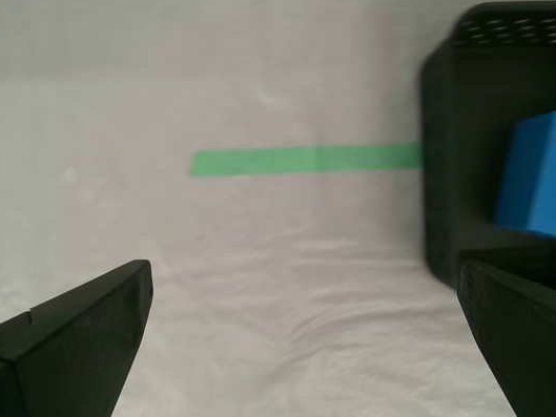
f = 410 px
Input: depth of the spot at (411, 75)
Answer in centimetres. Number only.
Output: 30.9
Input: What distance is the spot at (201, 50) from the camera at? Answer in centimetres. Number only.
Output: 29.9
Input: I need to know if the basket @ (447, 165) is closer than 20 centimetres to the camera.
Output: No
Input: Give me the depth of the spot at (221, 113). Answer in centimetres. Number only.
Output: 30.1
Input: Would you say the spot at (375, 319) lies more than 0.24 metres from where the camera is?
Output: Yes
